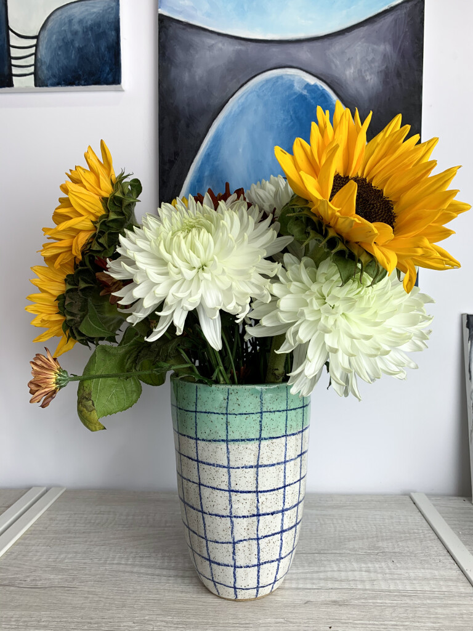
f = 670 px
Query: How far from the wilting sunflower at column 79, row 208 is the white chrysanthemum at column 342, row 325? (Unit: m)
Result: 0.294 m
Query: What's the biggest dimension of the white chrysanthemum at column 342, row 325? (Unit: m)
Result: 0.162 m
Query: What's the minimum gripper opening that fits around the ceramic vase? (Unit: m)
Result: 0.132 m
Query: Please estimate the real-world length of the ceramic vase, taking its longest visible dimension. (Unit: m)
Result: 0.223 m
